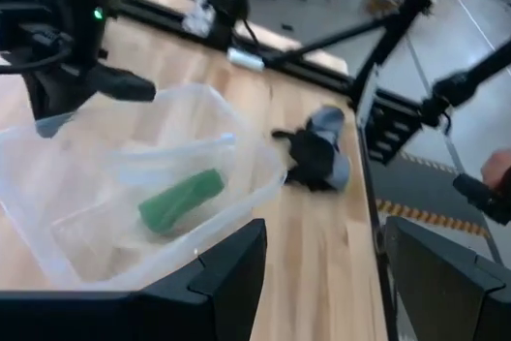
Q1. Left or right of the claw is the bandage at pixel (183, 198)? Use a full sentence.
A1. The side of the gripper that the bandage at pixel (183, 198) is on is the left.

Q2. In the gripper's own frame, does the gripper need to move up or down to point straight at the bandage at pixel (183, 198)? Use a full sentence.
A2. In the tool frame, the vertical direction toward the bandage at pixel (183, 198) is down.

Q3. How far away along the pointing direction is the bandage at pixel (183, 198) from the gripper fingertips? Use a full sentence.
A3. The remaining forward travel before the fingers are even with the bandage at pixel (183, 198) is 30.9 cm.

